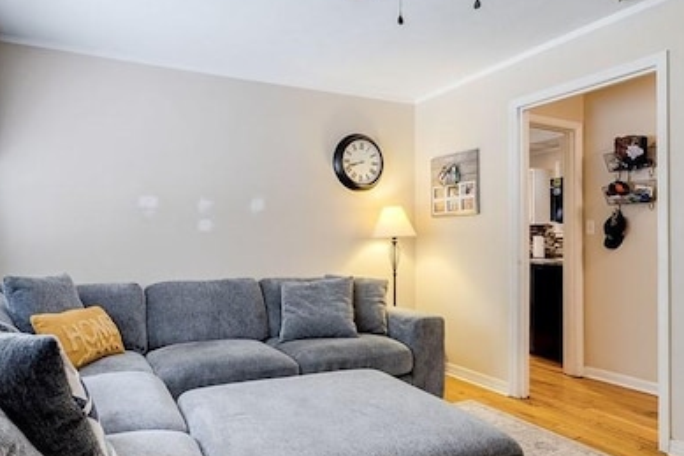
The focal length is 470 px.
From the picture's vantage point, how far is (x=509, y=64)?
3631 millimetres

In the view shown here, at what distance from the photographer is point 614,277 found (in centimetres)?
394

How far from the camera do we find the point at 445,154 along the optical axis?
418 centimetres

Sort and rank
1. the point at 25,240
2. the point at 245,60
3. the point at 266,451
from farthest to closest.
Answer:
the point at 245,60 > the point at 25,240 > the point at 266,451

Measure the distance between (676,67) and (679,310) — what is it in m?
1.26

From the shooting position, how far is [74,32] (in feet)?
9.65

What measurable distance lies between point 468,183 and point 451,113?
0.68 m

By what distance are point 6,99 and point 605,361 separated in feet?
15.8

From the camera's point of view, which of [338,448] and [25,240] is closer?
[338,448]

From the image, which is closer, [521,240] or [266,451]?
[266,451]

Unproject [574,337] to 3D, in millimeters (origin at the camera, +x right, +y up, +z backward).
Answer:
(1964, -946, -4109)

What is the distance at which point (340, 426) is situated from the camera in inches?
60.5

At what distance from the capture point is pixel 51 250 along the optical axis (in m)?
3.03

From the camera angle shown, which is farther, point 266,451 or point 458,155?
point 458,155

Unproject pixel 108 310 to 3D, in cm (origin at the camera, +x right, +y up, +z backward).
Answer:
(-143, -51, -277)

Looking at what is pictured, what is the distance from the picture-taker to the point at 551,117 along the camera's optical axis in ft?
13.2

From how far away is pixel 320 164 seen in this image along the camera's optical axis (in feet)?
13.3

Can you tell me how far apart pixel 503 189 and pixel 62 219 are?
3116mm

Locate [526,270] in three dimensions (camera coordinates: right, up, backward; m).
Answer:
(1.34, -0.32, -3.54)

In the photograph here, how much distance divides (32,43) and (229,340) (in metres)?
2.32

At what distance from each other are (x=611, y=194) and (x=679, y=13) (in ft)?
5.12

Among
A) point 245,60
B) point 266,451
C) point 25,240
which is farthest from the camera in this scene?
point 245,60

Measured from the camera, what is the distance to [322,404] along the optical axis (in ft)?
5.76
